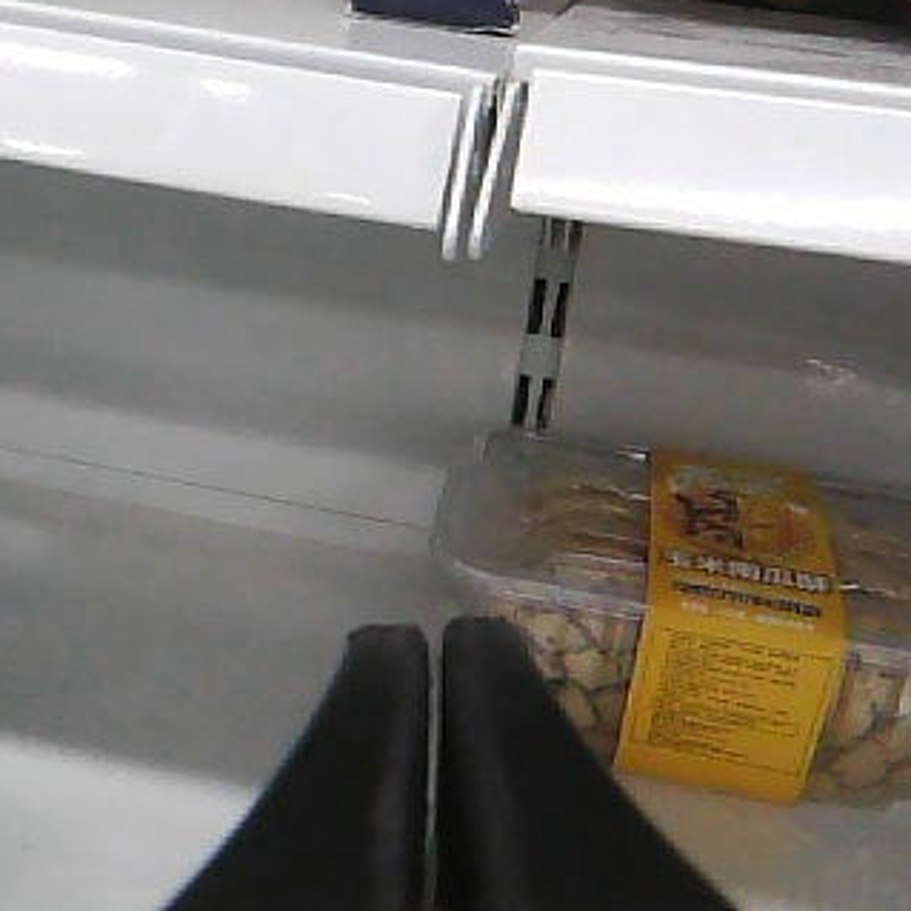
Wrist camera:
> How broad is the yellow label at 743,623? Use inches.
~2.8 in
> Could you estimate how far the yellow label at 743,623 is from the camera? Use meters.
~0.519 m
